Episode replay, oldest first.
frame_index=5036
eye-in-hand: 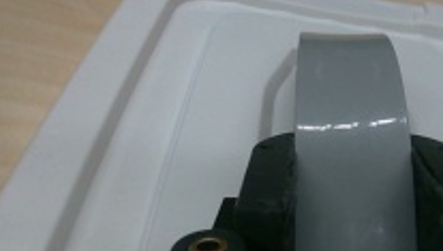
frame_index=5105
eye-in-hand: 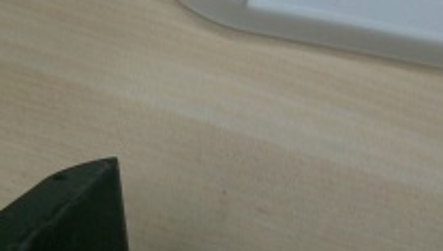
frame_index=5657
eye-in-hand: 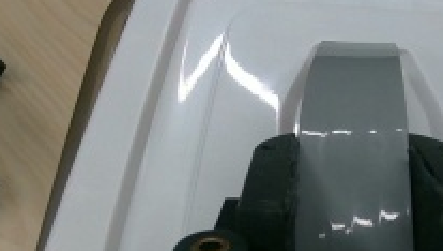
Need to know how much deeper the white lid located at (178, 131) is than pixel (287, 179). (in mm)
about 70 millimetres
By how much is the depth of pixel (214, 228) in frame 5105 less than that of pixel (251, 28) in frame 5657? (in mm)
65 millimetres
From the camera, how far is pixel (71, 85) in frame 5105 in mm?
about 135 millimetres
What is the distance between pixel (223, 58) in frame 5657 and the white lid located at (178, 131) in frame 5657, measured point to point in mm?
about 35 millimetres
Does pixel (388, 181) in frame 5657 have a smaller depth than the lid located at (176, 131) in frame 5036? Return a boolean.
true
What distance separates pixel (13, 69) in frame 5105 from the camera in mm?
about 139 millimetres
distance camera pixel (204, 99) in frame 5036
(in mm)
about 197 millimetres
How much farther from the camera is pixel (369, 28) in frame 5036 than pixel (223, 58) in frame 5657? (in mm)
52 millimetres
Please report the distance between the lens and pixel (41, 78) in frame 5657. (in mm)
about 364 millimetres
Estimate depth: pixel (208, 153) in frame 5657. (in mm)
about 142 millimetres
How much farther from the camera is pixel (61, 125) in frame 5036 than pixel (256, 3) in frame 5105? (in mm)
51 millimetres
